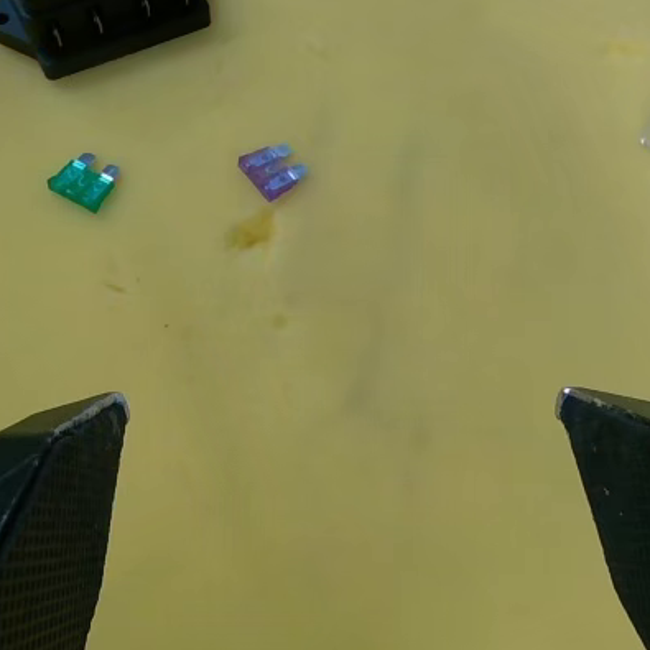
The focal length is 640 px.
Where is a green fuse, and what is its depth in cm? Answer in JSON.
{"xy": [78, 181], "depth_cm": 20.4}
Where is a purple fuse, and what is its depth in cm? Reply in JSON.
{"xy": [267, 170], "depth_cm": 21.4}
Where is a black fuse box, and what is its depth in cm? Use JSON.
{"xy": [74, 18], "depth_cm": 20.9}
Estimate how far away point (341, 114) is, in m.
0.230
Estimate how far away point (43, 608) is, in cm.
6.8
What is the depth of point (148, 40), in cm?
22.4
